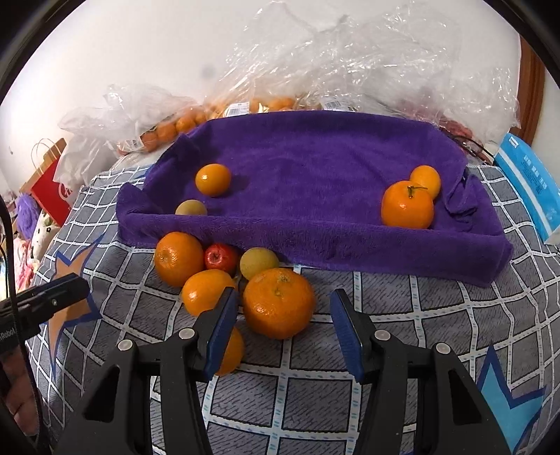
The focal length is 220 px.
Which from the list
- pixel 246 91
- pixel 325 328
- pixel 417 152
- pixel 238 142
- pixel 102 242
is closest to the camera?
pixel 325 328

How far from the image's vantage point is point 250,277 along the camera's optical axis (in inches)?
5.40

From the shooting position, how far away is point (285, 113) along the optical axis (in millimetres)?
256

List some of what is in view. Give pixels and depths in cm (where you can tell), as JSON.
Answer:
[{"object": "yellowish fruit", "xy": [258, 261], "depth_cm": 13.7}, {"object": "blue packet", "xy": [528, 182]}, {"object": "red fruit", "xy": [220, 257], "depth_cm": 14.1}, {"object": "pale yellow fruit", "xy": [190, 208], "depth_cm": 16.7}, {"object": "purple towel", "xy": [315, 168], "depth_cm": 21.7}]

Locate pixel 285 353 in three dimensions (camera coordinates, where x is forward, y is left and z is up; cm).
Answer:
(11.3, -0.1, -6.7)

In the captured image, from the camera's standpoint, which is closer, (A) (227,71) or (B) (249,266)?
(B) (249,266)

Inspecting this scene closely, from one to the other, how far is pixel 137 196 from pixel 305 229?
16.1cm

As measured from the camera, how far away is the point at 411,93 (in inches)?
8.05

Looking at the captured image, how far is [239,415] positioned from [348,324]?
83mm

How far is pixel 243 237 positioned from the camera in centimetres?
14.1

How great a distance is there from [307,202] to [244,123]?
0.170 meters

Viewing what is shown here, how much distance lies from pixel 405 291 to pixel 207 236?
14.3 cm

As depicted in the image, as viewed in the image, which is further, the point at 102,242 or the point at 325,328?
the point at 102,242

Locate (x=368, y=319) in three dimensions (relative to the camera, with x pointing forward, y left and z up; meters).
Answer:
(0.086, -0.037, -0.036)

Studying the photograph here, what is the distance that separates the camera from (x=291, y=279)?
0.378 ft

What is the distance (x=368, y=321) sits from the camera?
0.278 ft

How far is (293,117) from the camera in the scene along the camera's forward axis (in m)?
0.256

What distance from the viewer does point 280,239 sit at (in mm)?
136
